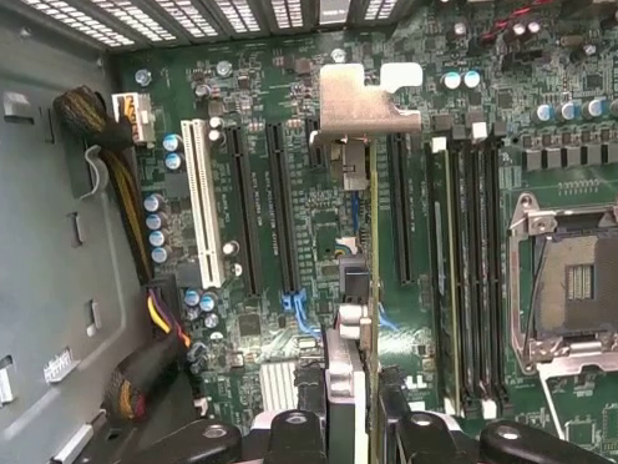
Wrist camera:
point-to-point distance the spot at (x=481, y=250)–the case at pixel (x=35, y=306): 21 cm
RAM sockets position in the image: (x=476, y=267)
green motherboard pixel: (x=568, y=94)
the open CPU socket observed depth: 26 cm
